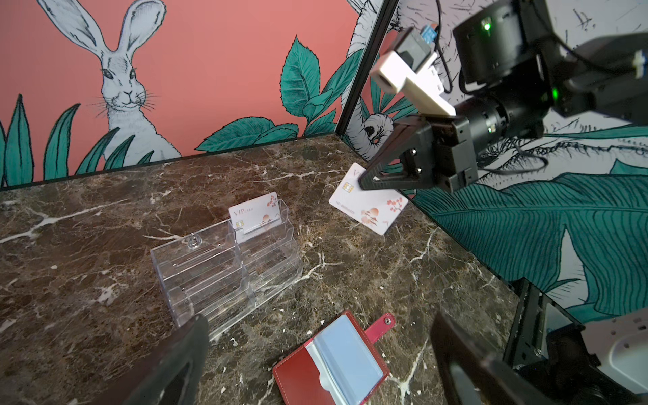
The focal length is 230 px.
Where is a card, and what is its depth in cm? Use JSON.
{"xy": [374, 207], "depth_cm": 27.6}
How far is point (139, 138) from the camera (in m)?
0.481
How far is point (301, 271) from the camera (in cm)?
43.1
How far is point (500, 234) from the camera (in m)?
0.636
